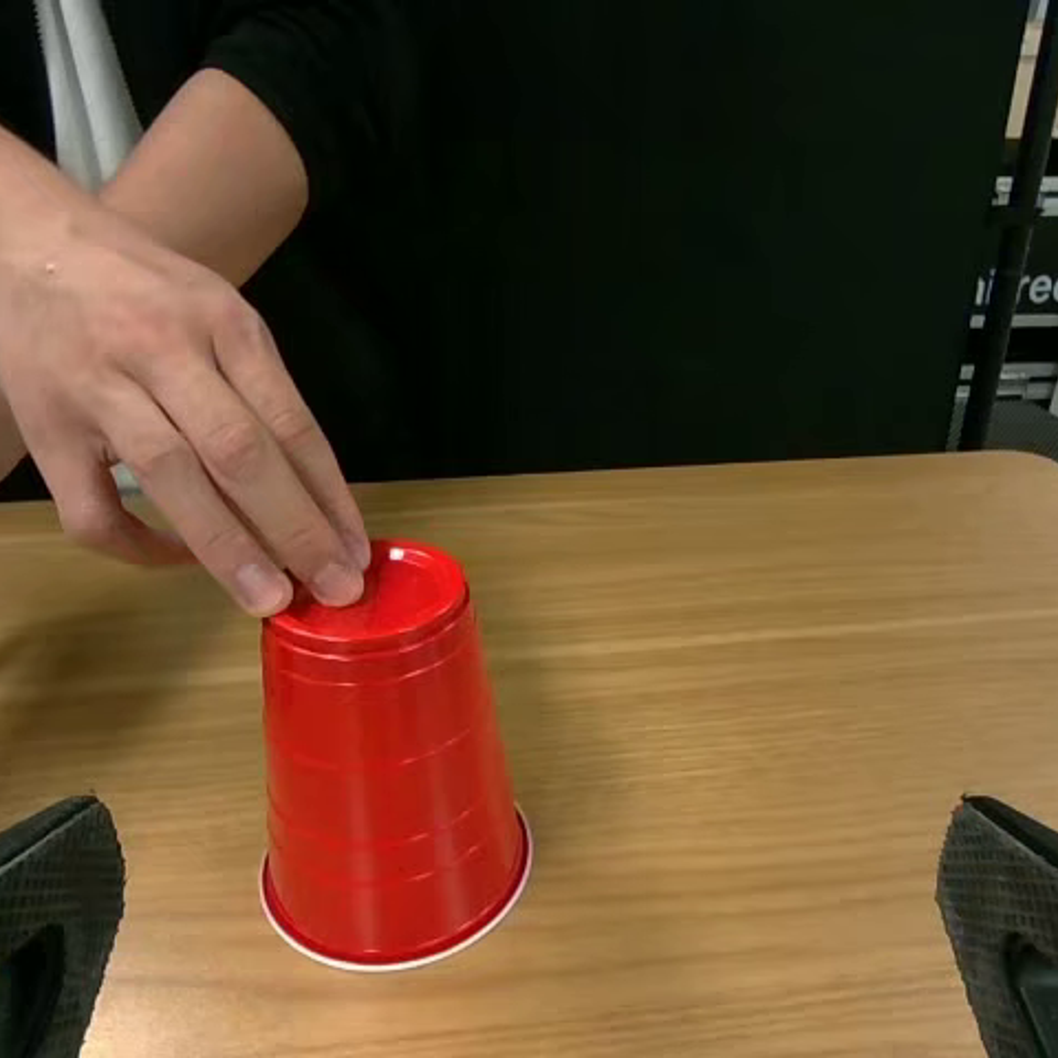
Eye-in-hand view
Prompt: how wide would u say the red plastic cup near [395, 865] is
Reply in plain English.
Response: To grasp the red plastic cup near [395, 865], the gripper must open about 75 mm.

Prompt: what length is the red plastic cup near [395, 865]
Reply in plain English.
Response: Measured along its longest side, the red plastic cup near [395, 865] is about 136 mm.

